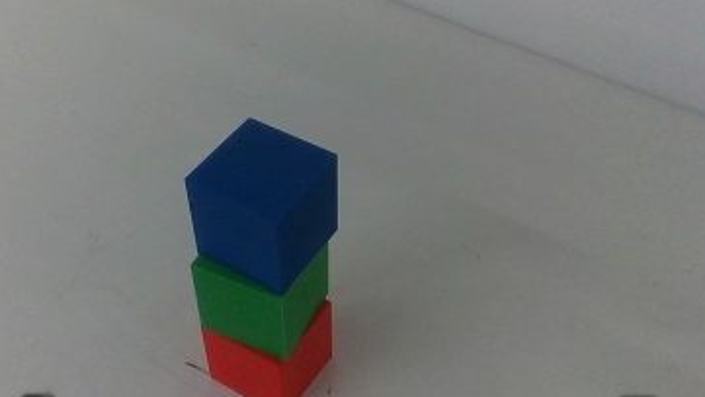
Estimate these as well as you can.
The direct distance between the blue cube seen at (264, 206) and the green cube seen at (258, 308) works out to 65mm.
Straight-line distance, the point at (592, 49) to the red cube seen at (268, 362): 368mm.
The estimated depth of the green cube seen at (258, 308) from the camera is 417mm.
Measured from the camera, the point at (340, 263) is 552mm away.
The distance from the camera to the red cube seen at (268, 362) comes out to 447mm.
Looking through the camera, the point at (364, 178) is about 597mm away.
